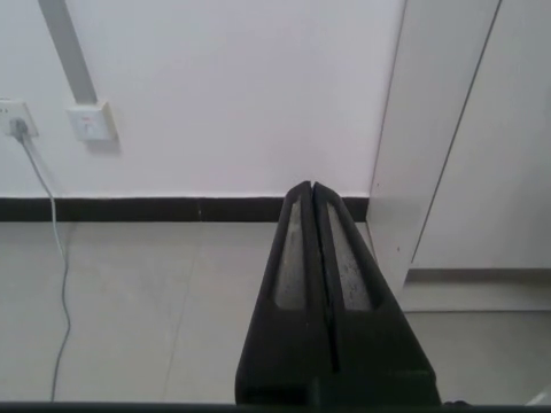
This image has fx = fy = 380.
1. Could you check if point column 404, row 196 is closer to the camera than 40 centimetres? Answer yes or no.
No.
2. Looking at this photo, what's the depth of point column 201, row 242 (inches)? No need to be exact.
Roughly 35 inches.
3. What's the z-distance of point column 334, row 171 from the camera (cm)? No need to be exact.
Roughly 87 centimetres.
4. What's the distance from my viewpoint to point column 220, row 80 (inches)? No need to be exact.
Roughly 29 inches.
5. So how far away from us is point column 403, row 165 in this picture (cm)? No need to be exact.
Roughly 68 centimetres.
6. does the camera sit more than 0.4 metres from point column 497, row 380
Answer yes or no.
Yes.
